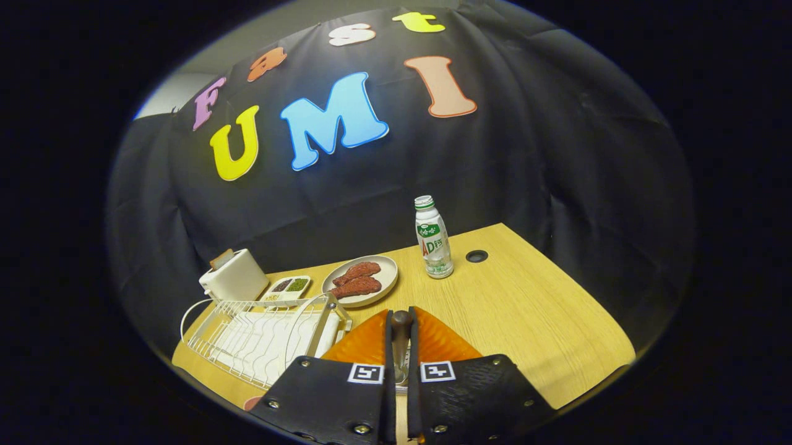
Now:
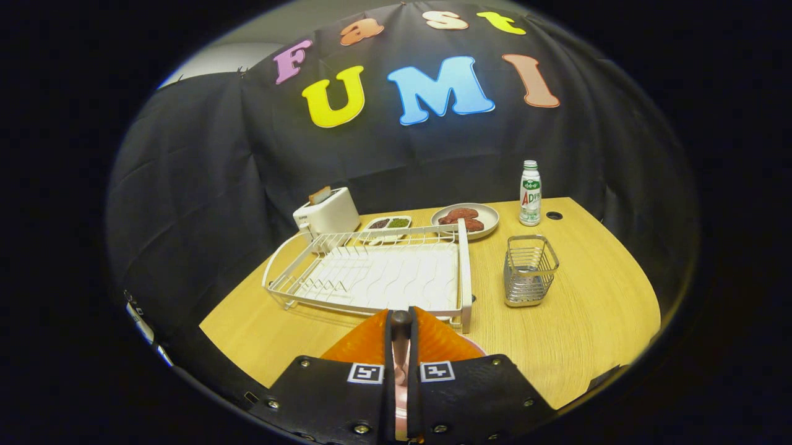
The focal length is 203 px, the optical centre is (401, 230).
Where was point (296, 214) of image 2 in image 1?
[201, 280]
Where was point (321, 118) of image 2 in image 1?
[224, 171]
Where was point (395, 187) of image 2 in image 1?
[297, 241]
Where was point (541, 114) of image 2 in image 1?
[453, 125]
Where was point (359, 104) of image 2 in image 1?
[253, 151]
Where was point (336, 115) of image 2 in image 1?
[236, 166]
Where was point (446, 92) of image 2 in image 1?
[334, 122]
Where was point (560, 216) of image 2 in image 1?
[485, 255]
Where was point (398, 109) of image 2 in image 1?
[290, 151]
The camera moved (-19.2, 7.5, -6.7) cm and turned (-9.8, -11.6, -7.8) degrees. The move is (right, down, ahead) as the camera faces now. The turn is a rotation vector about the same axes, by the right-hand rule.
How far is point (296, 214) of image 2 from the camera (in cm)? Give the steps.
In image 1: (201, 280)
Lens distortion: too large to triangulate
Estimated depth ≈ 53.0 cm
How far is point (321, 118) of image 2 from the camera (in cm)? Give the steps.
In image 1: (224, 171)
Lens distortion: too large to triangulate
Estimated depth ≈ 64.7 cm
